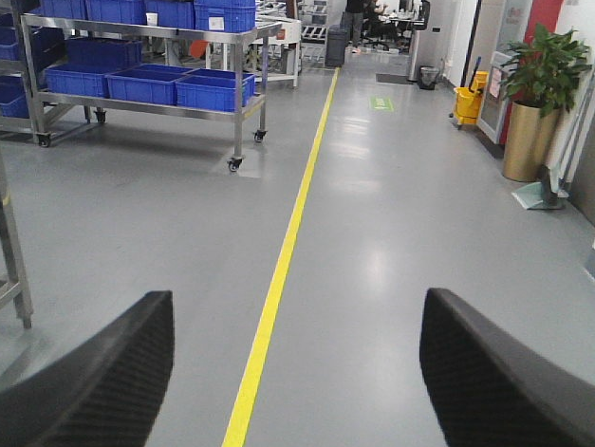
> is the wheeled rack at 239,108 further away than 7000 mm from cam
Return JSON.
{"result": false}
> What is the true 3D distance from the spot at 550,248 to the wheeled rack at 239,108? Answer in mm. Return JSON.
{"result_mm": 1986}
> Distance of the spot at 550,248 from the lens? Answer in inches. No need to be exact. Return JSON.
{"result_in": 98}
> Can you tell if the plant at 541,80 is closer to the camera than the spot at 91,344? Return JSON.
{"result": false}
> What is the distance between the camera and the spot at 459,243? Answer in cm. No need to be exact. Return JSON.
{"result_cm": 247}
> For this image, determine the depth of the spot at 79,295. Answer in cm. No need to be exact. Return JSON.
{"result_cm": 185}
